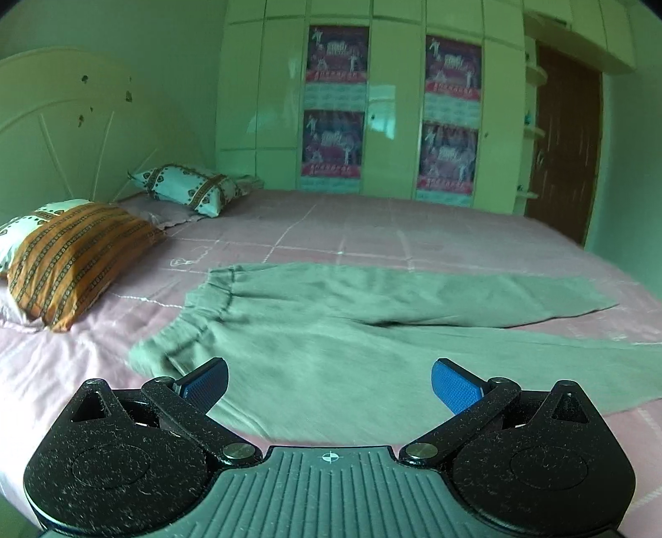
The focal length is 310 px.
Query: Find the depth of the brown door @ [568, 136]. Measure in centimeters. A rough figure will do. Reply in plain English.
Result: The brown door @ [568, 136] lies at roughly 199 centimeters from the camera.
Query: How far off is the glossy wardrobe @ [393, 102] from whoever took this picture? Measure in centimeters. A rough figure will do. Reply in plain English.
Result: The glossy wardrobe @ [393, 102] appears at a camera distance of 179 centimeters.
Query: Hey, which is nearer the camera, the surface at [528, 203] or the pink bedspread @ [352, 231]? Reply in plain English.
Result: Checking the surface at [528, 203] against the pink bedspread @ [352, 231], the one with less depth is the pink bedspread @ [352, 231].
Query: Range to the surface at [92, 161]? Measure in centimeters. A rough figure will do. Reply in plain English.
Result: The surface at [92, 161] is at a depth of 81 centimeters.
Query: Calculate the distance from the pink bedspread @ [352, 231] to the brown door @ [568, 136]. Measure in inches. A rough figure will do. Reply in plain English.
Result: The 3D distance between the pink bedspread @ [352, 231] and the brown door @ [568, 136] comes to 101 inches.
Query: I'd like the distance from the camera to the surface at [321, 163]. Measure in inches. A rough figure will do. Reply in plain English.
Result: Measured from the camera, the surface at [321, 163] is 78 inches away.
